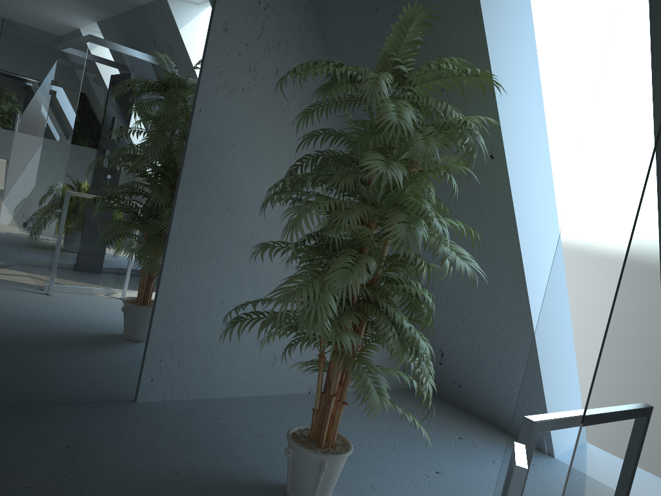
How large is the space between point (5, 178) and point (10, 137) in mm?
173

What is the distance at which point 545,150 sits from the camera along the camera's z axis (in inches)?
111

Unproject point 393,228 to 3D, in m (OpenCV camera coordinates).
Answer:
(0.21, -0.07, 1.91)

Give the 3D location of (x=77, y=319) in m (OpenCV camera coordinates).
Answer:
(-1.21, 0.34, 2.74)

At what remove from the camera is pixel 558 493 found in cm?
66

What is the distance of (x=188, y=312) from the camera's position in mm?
3066

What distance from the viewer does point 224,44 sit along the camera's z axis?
9.47 ft

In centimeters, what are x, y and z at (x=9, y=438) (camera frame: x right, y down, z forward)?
(-133, 79, 236)

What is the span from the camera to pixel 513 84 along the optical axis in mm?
2572

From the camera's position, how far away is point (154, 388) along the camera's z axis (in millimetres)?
3032

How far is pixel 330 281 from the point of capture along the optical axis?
6.61 ft

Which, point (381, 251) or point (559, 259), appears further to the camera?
point (381, 251)

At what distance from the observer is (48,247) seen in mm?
2594

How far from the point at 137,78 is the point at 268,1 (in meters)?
0.82

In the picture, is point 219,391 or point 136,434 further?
point 219,391

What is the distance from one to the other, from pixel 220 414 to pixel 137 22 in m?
2.00

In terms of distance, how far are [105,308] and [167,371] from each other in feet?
1.64

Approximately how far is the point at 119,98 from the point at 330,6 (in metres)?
1.21

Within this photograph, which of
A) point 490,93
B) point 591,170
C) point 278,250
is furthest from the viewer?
point 490,93

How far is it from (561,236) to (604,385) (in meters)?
0.17

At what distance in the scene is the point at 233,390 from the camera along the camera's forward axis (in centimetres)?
334

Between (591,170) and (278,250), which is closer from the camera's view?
(591,170)

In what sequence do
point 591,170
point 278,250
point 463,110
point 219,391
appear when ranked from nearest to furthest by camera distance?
1. point 591,170
2. point 278,250
3. point 463,110
4. point 219,391
